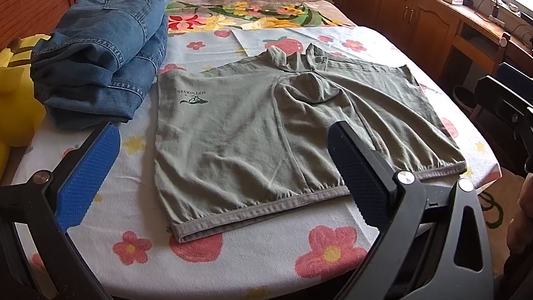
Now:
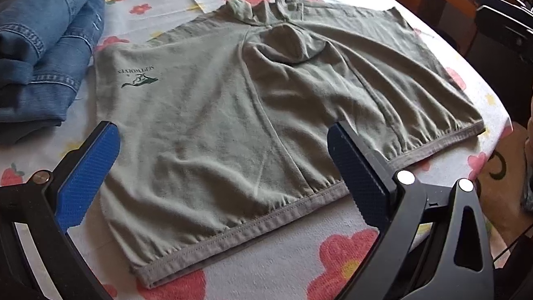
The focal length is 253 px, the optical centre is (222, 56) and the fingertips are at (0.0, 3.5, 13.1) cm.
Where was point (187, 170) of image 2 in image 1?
[224, 164]
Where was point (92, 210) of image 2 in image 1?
[145, 184]
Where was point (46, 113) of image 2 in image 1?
[118, 111]
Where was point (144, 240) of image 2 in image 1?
[185, 206]
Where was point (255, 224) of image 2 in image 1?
[265, 206]
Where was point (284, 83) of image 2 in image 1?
[302, 115]
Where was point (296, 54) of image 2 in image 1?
[315, 96]
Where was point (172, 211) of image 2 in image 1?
[208, 189]
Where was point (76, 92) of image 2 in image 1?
[142, 101]
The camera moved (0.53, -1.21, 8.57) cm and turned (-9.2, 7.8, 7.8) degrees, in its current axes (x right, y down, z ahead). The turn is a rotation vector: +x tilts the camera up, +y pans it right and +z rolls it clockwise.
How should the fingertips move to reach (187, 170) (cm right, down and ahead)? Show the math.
Match in image 1: (224, 164)
Lens distortion: small
Corrected for the turn = (224, 164) rotated by (9.2, -7.8, -7.8) degrees = (202, 120)
Disparity in y = 120 - 170 = -50 px
Pixels from centre = 120 - 56 = 64 px
Depth = (focal length × move down - pixels from centre × move ahead) / disparity = (253 × (-1.21) - 64 × 8.57) / (-50) = (-306.13 - 548.48) / (-50) = -854.61 / (-50) = 17.1 cm
Right of the camera ≈ -2.5 cm
Down from the camera ≈ 8.4 cm
From the fingertips = (right, down, depth) - fingertips = (-2.5, 8.4, 17.1) - (0.0, 3.5, 13.1) = (-2.5, 4.9, 4.0) cm
Between the fingers? no
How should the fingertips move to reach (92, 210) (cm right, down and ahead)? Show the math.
Match in image 1: (145, 184)
Lens distortion: too large to triangulate
Estimated depth ≈ 14.7 cm
Right of the camera ≈ -9.8 cm
Down from the camera ≈ 11.7 cm
From the fingertips = (right, down, depth) - fingertips = (-9.8, 11.7, 14.7) - (0.0, 3.5, 13.1) = (-9.8, 8.2, 1.6) cm
Between the fingers? no
